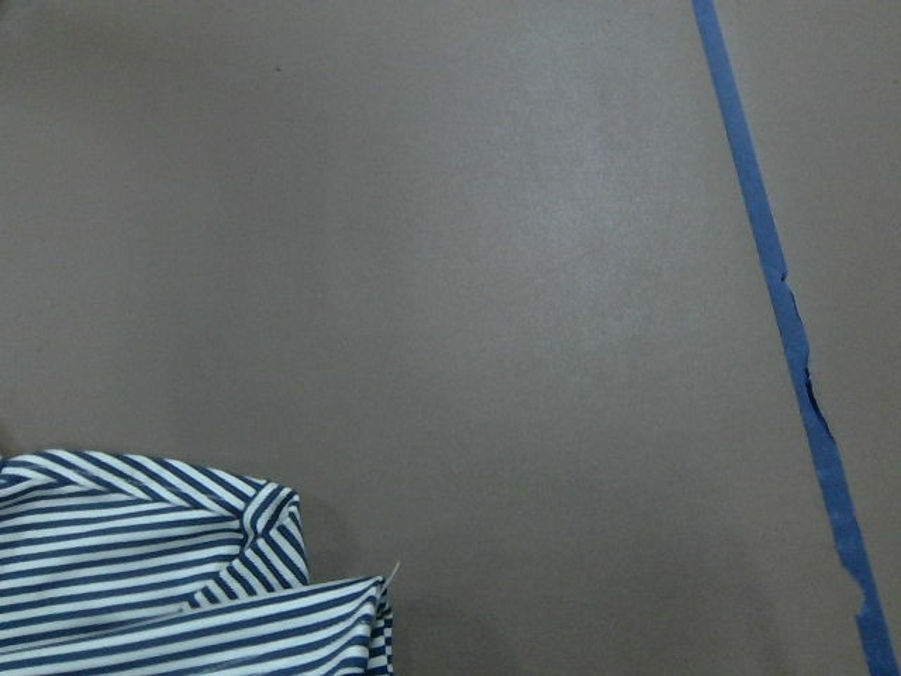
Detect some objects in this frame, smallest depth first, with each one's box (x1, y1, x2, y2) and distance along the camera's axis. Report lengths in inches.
blue tape strip: [694, 0, 898, 676]; 9.1 in
striped cloth: [0, 451, 394, 676]; 10.2 in

